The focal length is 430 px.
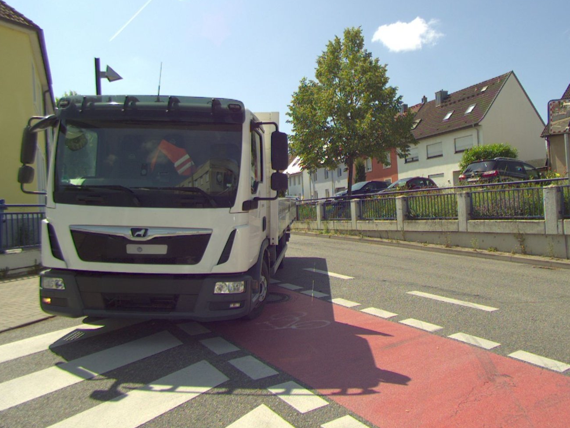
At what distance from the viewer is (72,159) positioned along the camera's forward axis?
4783 millimetres

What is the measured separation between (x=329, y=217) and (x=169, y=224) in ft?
48.0

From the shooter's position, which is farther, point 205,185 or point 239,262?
point 205,185

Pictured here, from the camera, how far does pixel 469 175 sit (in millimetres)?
15741

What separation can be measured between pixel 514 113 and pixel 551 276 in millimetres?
36116

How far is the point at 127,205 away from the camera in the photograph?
15.2 ft

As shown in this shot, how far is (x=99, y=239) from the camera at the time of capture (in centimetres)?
468

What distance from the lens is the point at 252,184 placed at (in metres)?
4.69

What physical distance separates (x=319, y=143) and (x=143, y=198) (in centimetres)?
1882

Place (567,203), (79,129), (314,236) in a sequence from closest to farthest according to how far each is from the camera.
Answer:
(79,129) → (567,203) → (314,236)

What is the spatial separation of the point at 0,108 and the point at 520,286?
51.2ft

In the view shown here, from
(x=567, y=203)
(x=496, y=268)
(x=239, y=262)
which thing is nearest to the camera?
(x=239, y=262)

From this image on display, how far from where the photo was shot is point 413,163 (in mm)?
44803

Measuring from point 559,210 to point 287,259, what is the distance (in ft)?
22.5

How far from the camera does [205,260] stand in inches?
183

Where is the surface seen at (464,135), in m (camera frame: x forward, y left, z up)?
(38.35, -16.22, 6.78)

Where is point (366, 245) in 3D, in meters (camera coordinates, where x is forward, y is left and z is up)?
(13.95, -2.64, -0.98)

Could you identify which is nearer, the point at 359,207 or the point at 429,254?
the point at 429,254

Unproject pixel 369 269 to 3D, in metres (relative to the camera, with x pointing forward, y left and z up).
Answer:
(9.01, -1.76, -1.12)

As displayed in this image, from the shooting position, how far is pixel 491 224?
11.9 meters

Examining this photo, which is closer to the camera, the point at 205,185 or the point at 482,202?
the point at 205,185

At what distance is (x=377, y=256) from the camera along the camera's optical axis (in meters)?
11.1

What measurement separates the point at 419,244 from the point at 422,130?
3193cm
